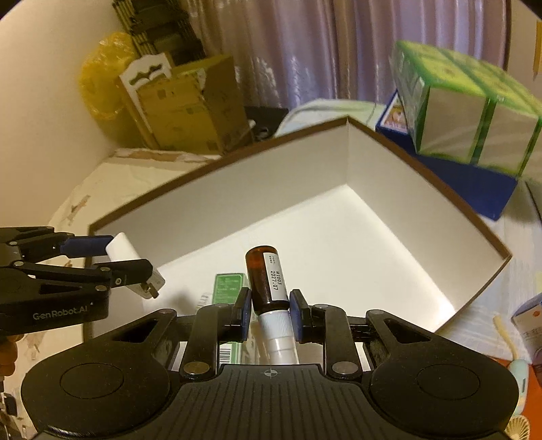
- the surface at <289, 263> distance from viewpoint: 0.301 metres
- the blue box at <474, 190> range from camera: 0.262 metres
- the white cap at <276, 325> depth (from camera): 0.125 metres
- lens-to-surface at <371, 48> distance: 0.926 metres
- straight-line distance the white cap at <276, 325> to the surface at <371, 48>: 1.345 metres
